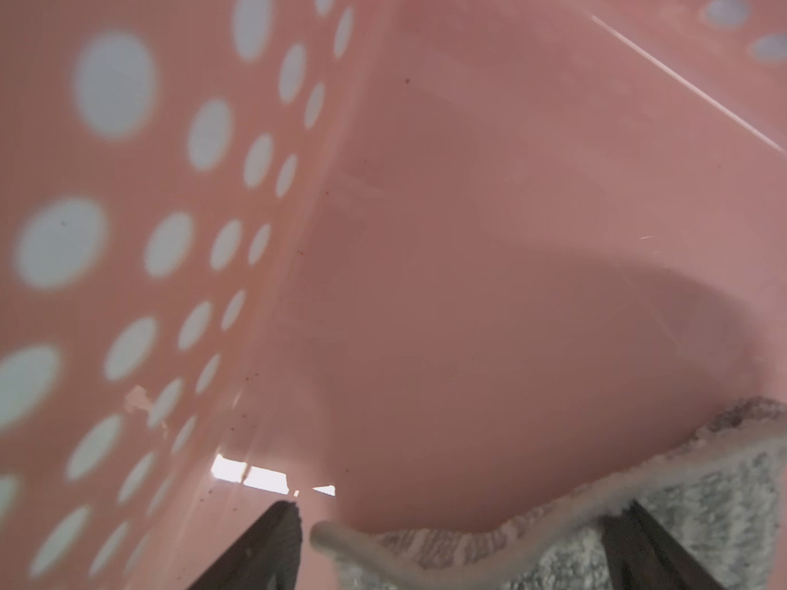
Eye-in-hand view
(1) Across and up/down, how far is the cloth @ (523, 576) from where the TCP is pointing? Measure in millimeters. A rough figure will do.
Solution: Right: 23 millimetres; down: 13 millimetres.
